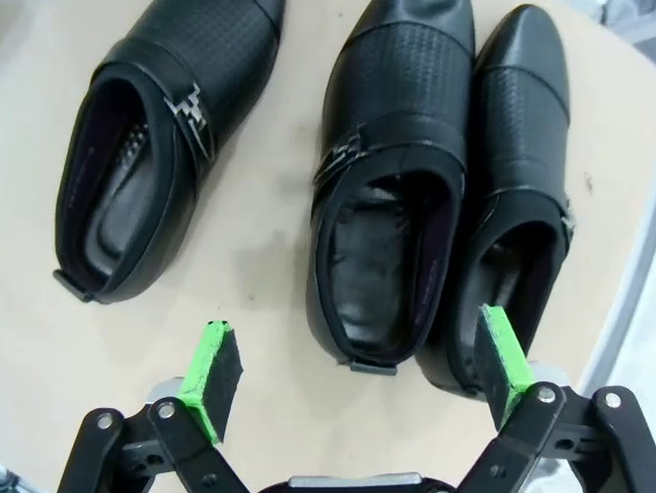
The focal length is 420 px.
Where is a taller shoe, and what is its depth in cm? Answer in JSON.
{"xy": [390, 173], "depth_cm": 19.4}
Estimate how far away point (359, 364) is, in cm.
20.9
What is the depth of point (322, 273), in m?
0.213
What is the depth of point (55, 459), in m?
0.291
